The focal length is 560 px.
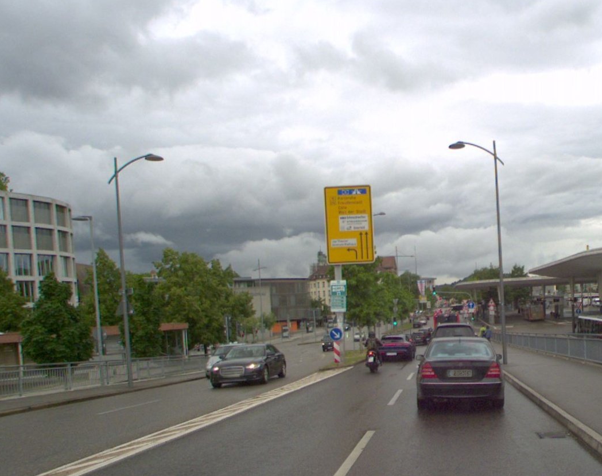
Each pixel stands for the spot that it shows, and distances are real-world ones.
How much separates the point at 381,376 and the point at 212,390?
551 cm

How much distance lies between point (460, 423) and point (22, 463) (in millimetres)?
6198

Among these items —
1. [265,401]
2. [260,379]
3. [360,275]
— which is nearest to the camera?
[265,401]

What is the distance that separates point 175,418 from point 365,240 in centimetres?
1705

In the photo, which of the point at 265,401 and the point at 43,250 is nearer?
the point at 265,401

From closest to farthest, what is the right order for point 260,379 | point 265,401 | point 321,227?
point 265,401 < point 260,379 < point 321,227

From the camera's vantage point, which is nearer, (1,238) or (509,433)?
(509,433)

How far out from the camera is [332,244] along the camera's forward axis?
27617 millimetres

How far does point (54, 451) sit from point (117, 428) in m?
2.33

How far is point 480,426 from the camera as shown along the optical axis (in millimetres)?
7832

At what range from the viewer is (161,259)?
60525mm

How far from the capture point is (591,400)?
28.4ft

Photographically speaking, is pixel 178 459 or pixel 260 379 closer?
pixel 178 459

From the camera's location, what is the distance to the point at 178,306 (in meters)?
57.6

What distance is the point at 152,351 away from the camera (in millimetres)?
29971

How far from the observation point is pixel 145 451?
771 cm

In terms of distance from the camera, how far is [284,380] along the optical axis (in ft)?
68.6

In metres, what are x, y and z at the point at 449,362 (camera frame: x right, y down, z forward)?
(2.64, 2.15, 9.40)

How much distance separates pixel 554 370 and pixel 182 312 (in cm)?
4695

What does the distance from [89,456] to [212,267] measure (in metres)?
60.7

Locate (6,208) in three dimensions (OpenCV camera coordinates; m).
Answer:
(-36.67, -2.84, 85.93)

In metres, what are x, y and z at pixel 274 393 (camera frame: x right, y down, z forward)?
(-0.62, 4.05, 14.88)

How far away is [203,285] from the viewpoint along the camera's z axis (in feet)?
197
